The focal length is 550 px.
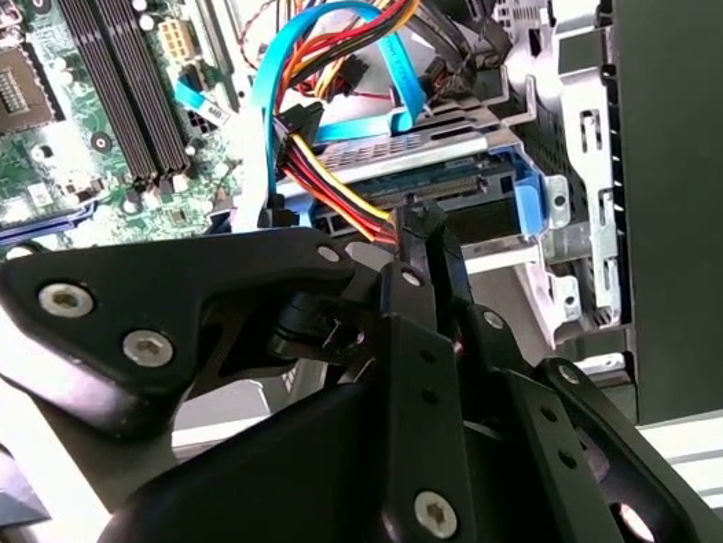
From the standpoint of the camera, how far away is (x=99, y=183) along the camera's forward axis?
0.325 metres

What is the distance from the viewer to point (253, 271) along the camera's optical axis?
97 mm

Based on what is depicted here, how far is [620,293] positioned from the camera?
170 millimetres

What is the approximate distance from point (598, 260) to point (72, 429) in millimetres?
149

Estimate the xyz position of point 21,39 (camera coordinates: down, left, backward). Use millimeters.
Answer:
(-123, 180, -294)

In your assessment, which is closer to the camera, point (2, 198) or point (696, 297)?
point (696, 297)

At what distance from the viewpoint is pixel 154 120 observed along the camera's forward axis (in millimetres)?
302

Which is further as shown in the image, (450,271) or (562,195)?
(562,195)

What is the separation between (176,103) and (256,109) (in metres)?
0.169

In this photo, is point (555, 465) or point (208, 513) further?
point (555, 465)

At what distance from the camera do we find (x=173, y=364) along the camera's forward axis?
72 mm

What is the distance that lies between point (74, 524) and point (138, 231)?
298 millimetres

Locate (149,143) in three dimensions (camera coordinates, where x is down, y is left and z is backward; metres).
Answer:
(-0.071, 0.119, -0.308)

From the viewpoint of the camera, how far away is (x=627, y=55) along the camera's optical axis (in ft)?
0.450

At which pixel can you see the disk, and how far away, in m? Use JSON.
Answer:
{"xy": [469, 186], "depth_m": 0.176}

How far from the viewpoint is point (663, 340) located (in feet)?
0.556

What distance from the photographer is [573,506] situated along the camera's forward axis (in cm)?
7.4

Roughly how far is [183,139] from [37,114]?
8.3 cm
